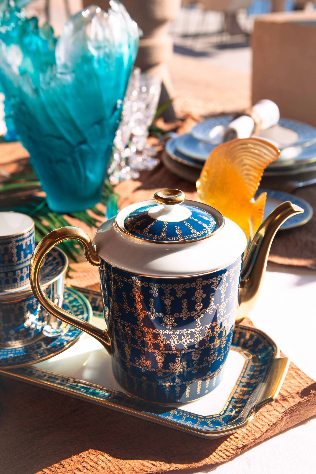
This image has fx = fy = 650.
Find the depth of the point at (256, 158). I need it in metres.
Approximately 0.70 metres

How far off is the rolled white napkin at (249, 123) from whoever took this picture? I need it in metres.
Approximately 0.93 metres

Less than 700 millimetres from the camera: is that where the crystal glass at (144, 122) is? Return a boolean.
False

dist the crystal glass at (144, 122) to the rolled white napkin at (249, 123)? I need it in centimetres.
Approximately 29 centimetres

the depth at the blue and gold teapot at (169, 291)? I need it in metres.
Approximately 0.57 metres

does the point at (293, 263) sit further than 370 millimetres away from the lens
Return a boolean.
True

